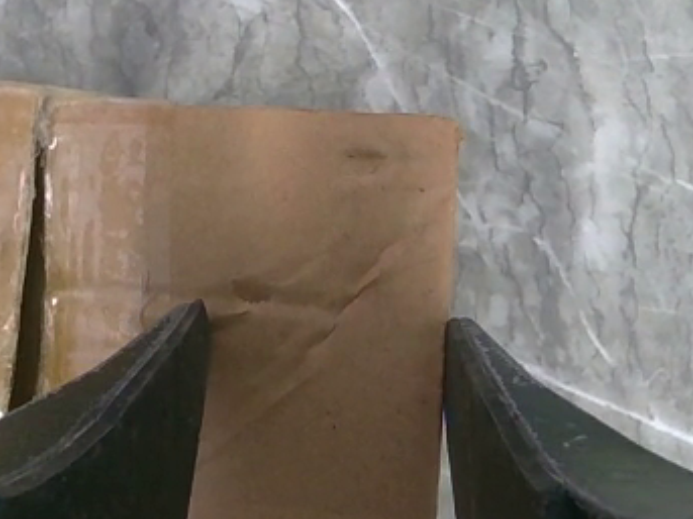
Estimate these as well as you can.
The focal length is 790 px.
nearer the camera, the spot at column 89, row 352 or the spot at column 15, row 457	The spot at column 15, row 457.
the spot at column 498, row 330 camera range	9.8 inches.
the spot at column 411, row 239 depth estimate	5.8 inches.
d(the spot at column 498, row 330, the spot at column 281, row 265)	4.7 inches.
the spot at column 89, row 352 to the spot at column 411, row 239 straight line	2.5 inches.
